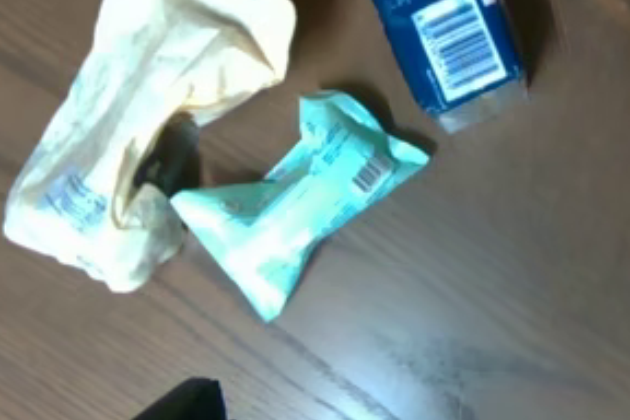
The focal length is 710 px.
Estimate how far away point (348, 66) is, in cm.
42.0
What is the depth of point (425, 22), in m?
0.337
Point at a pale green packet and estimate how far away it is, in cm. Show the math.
Location: (261, 224)
Opposite edges: (219, 262), (368, 111)
Span in pixels = sqrt((368 - 219)**2 + (262 - 111)**2) = 212 px
True span ~ 11.6 cm
Distance = focal length * true span / span in pixels = 710 * 11.6 / 212 = 38.8 cm
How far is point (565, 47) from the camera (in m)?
0.400
